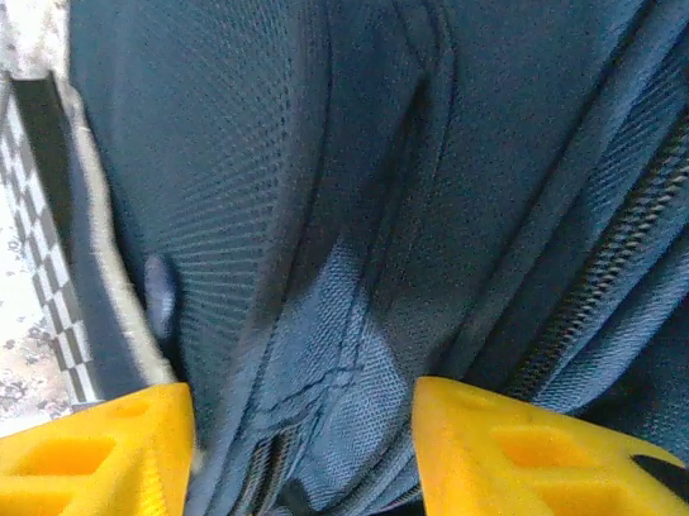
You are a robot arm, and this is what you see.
delta to the bag at <508, 167> (gripper frame) - right: 0.037 m; up: 0.042 m; forward: 0.015 m
the zip at <671, 167> offset from fingertips - right: 0.056 m; up: 0.047 m; forward: 0.002 m
